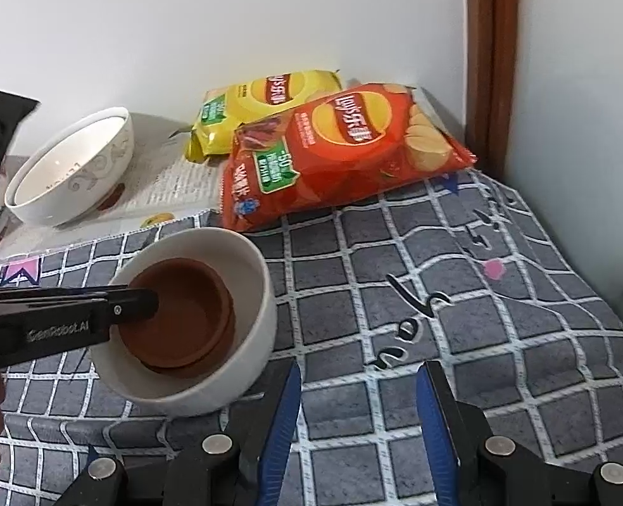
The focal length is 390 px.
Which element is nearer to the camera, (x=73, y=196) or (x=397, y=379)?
(x=397, y=379)

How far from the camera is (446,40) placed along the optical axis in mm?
443

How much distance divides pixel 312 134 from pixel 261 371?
7.44 inches

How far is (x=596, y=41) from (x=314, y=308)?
0.33m

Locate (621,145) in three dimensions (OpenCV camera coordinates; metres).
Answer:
(0.259, -0.098, 0.246)

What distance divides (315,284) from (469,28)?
405 millimetres

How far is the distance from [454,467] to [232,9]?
0.50m

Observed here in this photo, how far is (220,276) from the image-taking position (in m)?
0.24

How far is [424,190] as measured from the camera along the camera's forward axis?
1.046ft

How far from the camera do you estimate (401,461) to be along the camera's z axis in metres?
0.18

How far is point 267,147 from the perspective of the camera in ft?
1.01

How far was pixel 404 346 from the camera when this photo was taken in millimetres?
214

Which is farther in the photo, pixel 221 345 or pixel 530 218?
pixel 530 218

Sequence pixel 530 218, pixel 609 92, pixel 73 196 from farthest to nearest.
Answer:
pixel 73 196 > pixel 530 218 > pixel 609 92

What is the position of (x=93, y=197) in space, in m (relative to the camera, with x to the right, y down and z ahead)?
(-0.246, -0.063, 0.387)

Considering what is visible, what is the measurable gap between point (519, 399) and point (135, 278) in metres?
0.24

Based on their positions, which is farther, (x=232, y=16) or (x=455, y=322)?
(x=232, y=16)

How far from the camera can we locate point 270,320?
207mm

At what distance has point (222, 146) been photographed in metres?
0.39

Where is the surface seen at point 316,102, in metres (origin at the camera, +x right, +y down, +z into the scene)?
(0.002, -0.130, 0.323)

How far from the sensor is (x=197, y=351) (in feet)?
0.70

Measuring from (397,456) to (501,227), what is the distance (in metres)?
0.19

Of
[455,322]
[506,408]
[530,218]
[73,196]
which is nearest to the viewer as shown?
[506,408]
